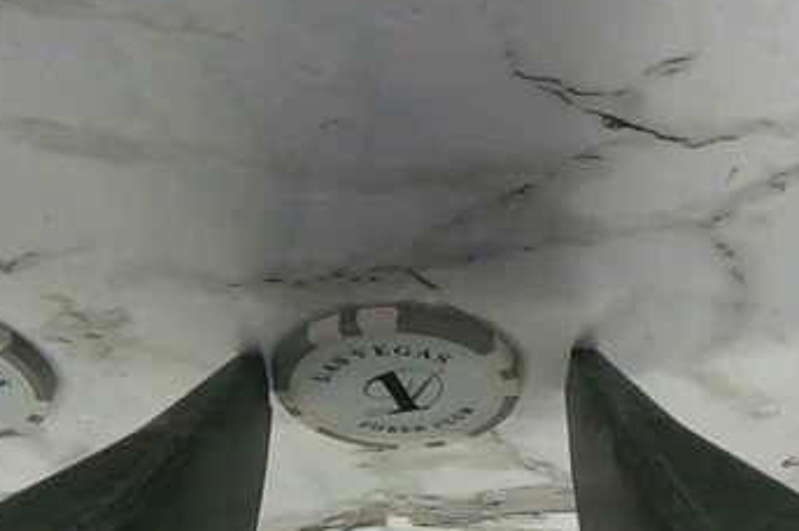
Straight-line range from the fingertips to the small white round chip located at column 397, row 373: 6 millimetres.
